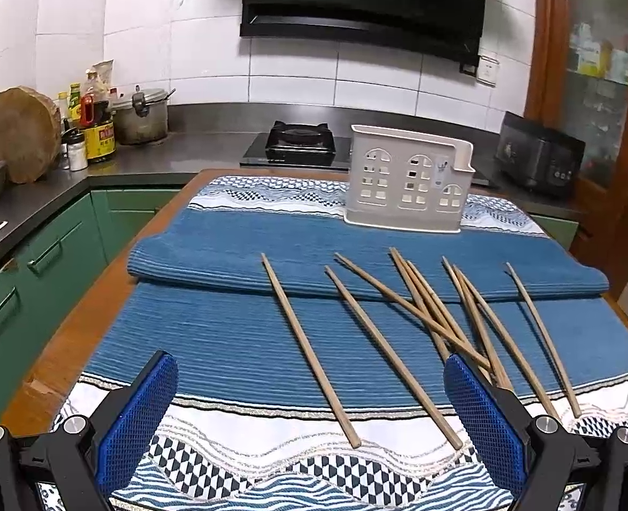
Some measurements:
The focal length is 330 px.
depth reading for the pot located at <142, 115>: 92 centimeters.
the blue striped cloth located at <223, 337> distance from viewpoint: 29 centimeters.
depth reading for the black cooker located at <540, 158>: 82 centimeters.
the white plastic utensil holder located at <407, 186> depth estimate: 46 centimeters.
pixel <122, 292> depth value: 33 centimeters.
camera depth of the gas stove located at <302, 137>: 94 centimeters.
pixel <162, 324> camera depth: 30 centimeters.
